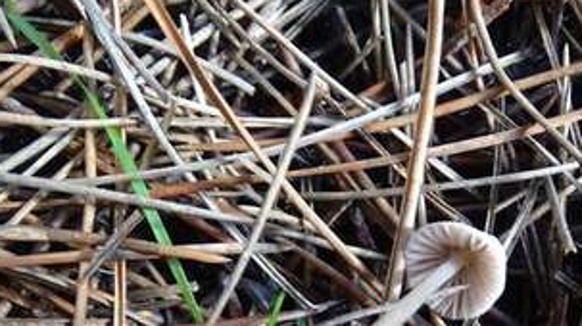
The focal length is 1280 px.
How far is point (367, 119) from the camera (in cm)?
17.0
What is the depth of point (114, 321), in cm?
16.0
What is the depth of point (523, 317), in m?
0.172
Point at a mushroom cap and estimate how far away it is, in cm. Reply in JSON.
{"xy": [471, 271], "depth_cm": 15.7}
